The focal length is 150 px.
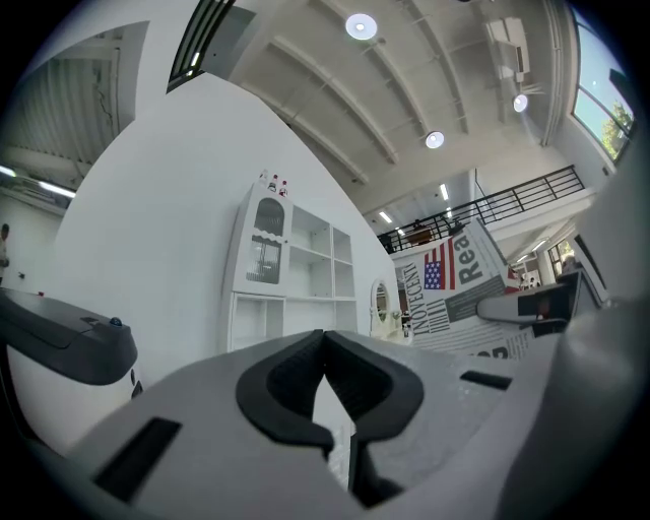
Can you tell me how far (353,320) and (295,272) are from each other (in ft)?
2.15

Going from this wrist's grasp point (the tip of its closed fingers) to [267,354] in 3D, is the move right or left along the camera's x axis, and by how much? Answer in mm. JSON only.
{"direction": "left", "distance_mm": 38}

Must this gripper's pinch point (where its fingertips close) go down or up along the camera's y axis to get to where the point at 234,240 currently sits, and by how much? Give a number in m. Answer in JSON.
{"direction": "up", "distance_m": 0.153}

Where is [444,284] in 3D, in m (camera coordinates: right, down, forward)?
(0.182, 0.042, 0.198)

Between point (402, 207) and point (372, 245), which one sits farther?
point (402, 207)

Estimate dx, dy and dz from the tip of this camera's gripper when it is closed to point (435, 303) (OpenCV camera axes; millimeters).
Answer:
(163, 18, 92)

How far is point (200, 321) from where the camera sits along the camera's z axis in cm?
64.3

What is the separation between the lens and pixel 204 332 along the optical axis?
0.64 meters

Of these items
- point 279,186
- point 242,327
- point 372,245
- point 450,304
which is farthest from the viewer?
point 372,245

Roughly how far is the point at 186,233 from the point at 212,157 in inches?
24.70

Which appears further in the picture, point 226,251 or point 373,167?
point 373,167

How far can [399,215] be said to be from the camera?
20.519 ft

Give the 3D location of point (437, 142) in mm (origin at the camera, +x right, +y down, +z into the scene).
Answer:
(3236, -3316, 3197)

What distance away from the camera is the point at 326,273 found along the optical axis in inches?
47.10

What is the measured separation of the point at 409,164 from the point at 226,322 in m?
7.00

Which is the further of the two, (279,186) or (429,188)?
(429,188)

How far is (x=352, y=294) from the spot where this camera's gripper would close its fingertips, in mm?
1264

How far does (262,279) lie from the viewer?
74.6 cm

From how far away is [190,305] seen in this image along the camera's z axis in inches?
24.68

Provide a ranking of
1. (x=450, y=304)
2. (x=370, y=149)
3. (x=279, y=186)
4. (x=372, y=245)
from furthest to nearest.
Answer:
1. (x=370, y=149)
2. (x=372, y=245)
3. (x=279, y=186)
4. (x=450, y=304)

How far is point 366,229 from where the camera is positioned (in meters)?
2.51

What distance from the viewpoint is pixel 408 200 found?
5.47 metres

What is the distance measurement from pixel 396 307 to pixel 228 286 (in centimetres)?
273.0

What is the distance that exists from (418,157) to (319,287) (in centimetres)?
655.8

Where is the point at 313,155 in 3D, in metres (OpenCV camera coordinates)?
(-0.166, -1.447, 1.941)

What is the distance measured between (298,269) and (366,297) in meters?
1.09

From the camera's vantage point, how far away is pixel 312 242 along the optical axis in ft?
4.64
